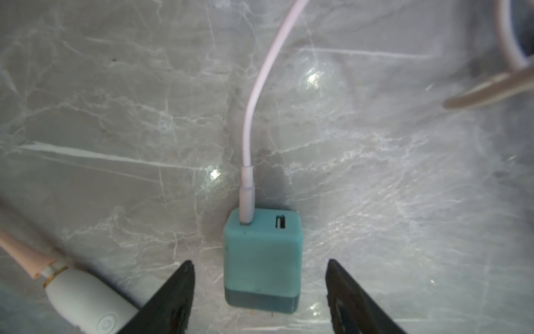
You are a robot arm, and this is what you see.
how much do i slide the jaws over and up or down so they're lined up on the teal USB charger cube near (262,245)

right 0.0 cm, then up 1.2 cm

